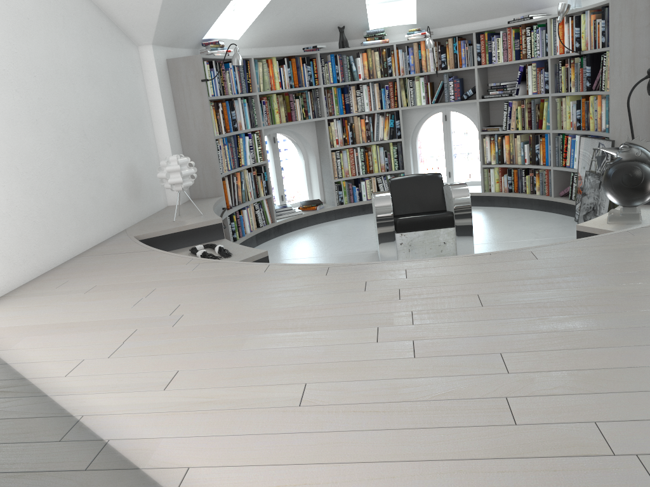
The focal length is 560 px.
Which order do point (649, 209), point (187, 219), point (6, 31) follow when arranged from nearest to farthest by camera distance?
point (6, 31) < point (649, 209) < point (187, 219)

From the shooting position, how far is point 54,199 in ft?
12.0

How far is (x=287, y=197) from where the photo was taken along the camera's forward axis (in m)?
27.1

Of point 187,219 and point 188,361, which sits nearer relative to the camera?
point 188,361

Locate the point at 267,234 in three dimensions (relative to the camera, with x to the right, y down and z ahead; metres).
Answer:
(-0.66, 0.10, 6.44)

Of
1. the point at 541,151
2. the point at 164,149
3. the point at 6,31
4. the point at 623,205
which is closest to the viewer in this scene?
the point at 6,31

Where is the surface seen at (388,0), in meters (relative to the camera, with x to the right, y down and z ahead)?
(0.76, -2.73, 6.79)

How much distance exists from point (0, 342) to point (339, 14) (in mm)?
5334

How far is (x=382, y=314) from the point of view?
222 cm

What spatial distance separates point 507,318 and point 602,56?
4.00 m

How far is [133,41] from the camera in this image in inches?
196

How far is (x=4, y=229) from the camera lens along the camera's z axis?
3172 mm

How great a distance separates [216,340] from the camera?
2175mm

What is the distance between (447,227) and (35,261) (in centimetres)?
318

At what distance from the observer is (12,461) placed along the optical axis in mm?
1538

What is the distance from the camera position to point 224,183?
5.77 metres

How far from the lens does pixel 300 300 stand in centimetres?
249

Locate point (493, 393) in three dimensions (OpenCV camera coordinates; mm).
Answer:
(475, 470, 1585)

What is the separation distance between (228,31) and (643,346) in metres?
5.42

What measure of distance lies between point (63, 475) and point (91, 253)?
2596 mm

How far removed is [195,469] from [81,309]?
1572 millimetres

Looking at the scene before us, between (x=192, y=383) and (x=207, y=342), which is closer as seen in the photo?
(x=192, y=383)
